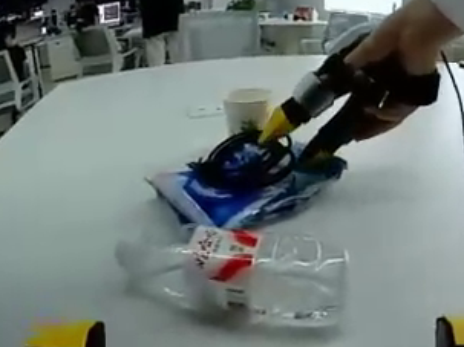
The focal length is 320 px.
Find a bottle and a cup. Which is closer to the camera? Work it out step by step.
Bottle: at (271, 277), depth ≈ 20.3 cm
Cup: at (245, 104), depth ≈ 40.9 cm
Depths: 20.3 < 40.9
Closer: bottle
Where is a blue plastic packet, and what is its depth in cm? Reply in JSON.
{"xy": [201, 204], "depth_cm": 29.1}
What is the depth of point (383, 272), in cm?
26.2
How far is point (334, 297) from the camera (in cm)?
21.3
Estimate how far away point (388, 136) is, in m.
0.517
